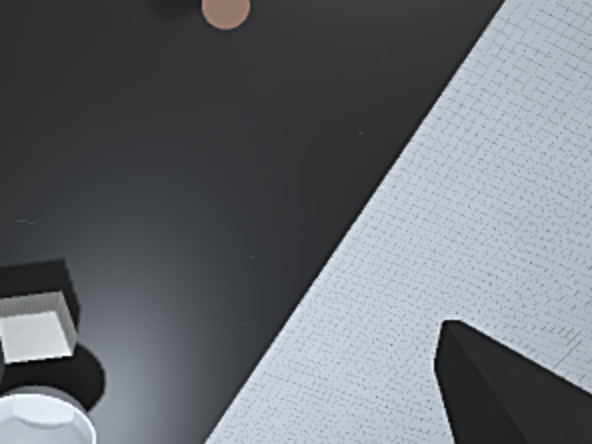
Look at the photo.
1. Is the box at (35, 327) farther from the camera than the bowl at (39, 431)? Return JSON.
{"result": false}
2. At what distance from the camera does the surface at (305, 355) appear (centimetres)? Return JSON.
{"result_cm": 197.3}
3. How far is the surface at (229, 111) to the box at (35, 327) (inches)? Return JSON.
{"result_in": 10.3}
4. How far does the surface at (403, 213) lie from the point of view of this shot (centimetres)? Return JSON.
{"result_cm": 171.7}
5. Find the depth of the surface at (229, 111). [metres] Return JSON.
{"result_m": 0.498}
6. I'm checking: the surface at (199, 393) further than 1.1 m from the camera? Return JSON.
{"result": false}
